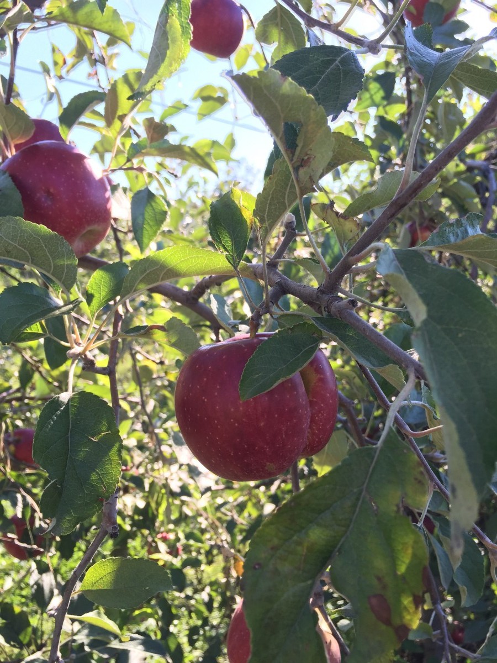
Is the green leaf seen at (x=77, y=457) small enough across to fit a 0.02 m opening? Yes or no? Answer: no
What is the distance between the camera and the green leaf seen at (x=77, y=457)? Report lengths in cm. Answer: 41.6
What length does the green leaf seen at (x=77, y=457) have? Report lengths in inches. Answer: 3.0
